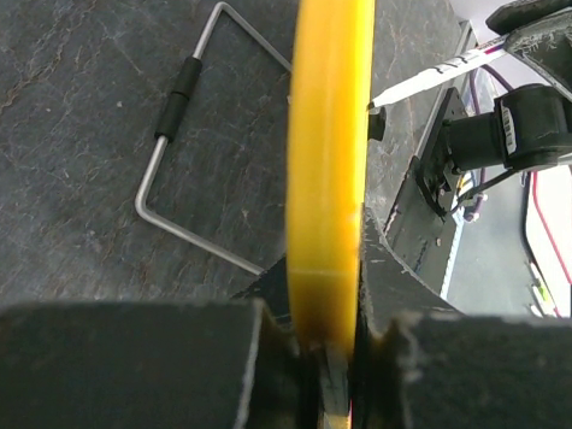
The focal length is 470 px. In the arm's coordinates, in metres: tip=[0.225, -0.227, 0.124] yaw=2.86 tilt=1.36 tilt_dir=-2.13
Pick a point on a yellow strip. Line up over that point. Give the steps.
Yellow strip: pixel (334, 28)
Going straight down, the gripper lands at: (126, 256)
Error right in the picture ≈ -0.073 m (as if seen from straight overhead; perspective puts the point's pixel right of the landing spot)
Error up in the picture ≈ 0.004 m
Picture right, in the arm's axes = (cos(yaw), sin(yaw)) = (cos(2.86), sin(2.86)) = (-0.961, 0.278)
Picture up, in the arm's axes = (-sin(yaw), cos(yaw)) = (-0.278, -0.961)
Move = error right × picture right + error up × picture up = -0.073 × (-0.961, 0.278) + 0.004 × (-0.278, -0.961) = (0.069, -0.024) m
Goal = tip + move = (0.225, -0.227) + (0.069, -0.024) = (0.294, -0.251) m
Length of the move = √(0.069² + (-0.024)²) = 0.073 m
Lined up before moving (within 0.02 m)? 0.073 ≥ 0.02, so no
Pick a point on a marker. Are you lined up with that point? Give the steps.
Marker: pixel (484, 53)
Going straight down, the gripper lands at: (126, 256)
Error right in the picture ≈ 0.106 m
Error up in the picture ≈ 0.107 m
Picture right, in the arm's axes = (cos(yaw), sin(yaw)) = (cos(2.86), sin(2.86)) = (-0.961, 0.278)
Picture up, in the arm's axes = (-sin(yaw), cos(yaw)) = (-0.278, -0.961)
Move = error right × picture right + error up × picture up = 0.106 × (-0.961, 0.278) + 0.107 × (-0.278, -0.961) = (-0.132, -0.073) m
Goal = tip + move = (0.225, -0.227) + (-0.132, -0.073) = (0.093, -0.300) m
Length of the move = √((-0.132)² + (-0.073)²) = 0.151 m
Lined up (within 0.02 m)? 0.151 ≥ 0.02, so no
